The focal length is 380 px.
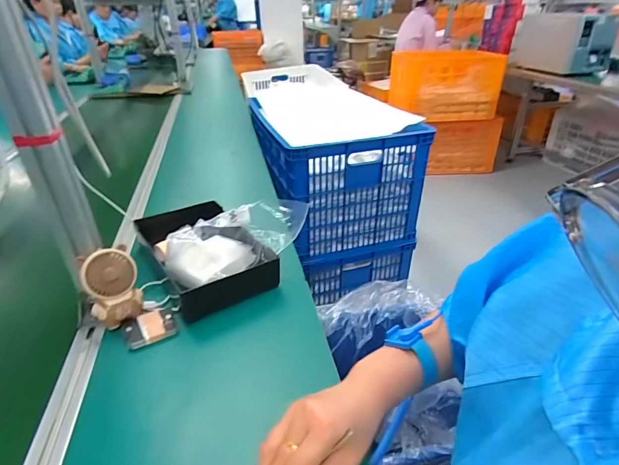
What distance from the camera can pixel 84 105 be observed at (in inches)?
64.82

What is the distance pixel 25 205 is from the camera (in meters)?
0.470

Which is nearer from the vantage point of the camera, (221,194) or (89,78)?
(221,194)

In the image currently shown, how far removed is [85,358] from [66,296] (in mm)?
253

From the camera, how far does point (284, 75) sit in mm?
2091

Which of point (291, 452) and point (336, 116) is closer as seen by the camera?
point (291, 452)

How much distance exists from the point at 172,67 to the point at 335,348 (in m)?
2.126

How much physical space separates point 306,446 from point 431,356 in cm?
15.9

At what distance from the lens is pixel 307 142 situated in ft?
7.212

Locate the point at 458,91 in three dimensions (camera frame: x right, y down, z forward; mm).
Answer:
(983, -928, 2509)

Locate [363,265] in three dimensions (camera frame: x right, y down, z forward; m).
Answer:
(0.190, 0.118, 1.343)

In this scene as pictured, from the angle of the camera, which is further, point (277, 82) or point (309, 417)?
point (277, 82)

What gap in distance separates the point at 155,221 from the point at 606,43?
8.432ft

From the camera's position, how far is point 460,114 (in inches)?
99.16

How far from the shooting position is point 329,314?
0.766m

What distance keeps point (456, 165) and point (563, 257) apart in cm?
270.7

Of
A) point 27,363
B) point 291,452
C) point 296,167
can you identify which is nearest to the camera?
point 291,452

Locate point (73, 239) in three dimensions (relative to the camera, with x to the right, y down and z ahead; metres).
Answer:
(-0.319, 0.010, 0.512)

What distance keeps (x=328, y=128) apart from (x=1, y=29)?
6.177ft

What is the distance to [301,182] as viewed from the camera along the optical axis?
1.111 metres

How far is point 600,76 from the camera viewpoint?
2183mm

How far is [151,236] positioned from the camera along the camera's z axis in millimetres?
687

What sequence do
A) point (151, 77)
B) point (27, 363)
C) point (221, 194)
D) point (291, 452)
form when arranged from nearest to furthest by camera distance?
point (291, 452) < point (27, 363) < point (221, 194) < point (151, 77)
